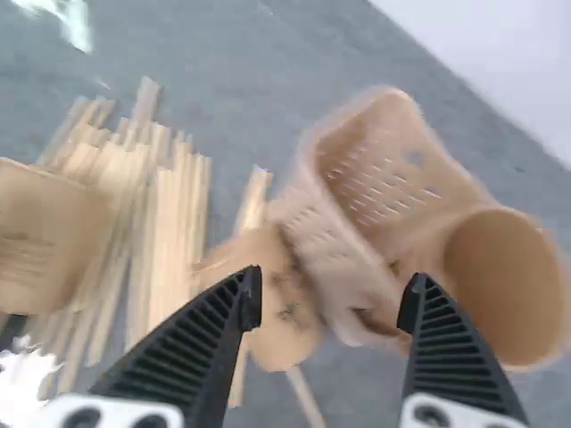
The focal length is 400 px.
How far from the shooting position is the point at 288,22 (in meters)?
0.406

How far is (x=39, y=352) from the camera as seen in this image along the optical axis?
28.5 cm

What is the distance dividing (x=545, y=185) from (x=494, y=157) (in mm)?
66

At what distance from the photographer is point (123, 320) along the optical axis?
0.994 ft

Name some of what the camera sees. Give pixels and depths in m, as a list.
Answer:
- tipped tan basket [357, 195]: 0.320 m

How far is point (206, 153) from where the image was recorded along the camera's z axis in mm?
350

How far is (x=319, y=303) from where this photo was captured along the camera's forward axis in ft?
1.086

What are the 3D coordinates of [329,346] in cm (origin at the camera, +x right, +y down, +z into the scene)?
(2.9, 11.0, 33.6)

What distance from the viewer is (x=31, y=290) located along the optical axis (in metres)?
0.243

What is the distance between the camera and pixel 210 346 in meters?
0.096

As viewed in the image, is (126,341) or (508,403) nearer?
(508,403)

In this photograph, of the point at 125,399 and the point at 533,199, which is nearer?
the point at 125,399

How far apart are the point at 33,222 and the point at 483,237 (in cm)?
25.5

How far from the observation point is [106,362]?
29.5 cm

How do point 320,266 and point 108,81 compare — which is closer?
point 320,266

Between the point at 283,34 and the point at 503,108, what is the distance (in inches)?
9.59

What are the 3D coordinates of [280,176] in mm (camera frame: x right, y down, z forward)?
(-13, -35, 361)
